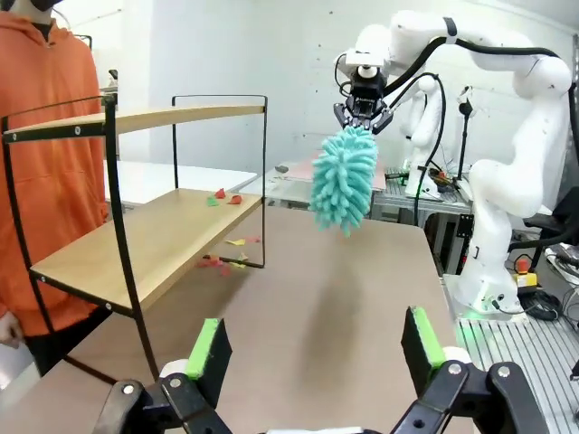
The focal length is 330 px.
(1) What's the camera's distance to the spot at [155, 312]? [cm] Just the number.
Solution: 53.4
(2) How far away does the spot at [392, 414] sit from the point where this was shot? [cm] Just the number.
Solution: 36.2
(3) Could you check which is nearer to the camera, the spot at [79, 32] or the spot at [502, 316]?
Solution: spot at [502, 316]
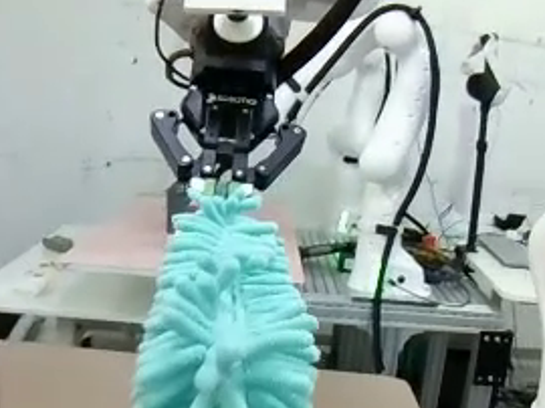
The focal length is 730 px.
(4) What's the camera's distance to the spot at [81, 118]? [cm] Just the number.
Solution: 327.8
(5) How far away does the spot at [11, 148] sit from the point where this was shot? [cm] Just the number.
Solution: 326.4
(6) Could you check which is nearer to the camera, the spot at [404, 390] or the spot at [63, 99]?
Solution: spot at [404, 390]
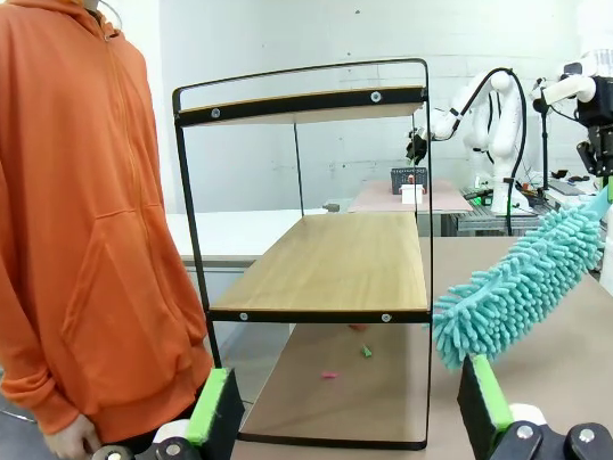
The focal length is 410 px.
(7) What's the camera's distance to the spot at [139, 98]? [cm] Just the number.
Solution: 63.1
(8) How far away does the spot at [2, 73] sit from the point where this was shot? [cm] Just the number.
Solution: 36.8
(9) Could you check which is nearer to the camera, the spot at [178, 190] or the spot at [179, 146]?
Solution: spot at [179, 146]
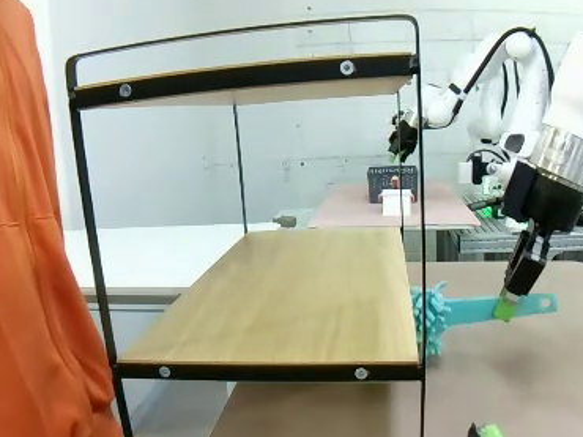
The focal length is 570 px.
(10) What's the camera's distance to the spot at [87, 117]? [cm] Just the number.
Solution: 207.9
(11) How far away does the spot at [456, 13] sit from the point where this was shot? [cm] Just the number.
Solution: 332.4
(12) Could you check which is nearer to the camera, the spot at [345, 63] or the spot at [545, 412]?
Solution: spot at [345, 63]
